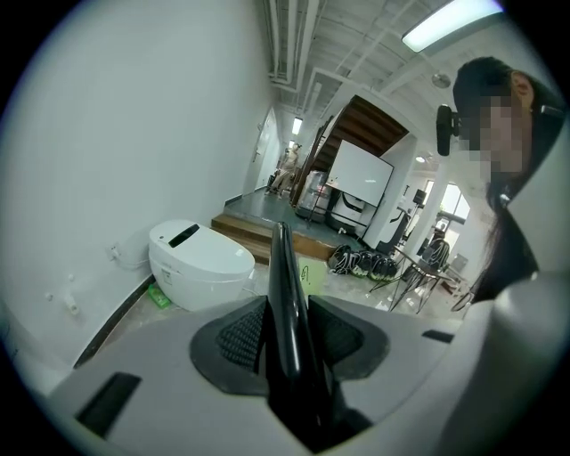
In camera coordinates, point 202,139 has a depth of 0.95 m.
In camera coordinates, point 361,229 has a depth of 2.84 m.
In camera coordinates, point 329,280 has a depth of 1.71 m.
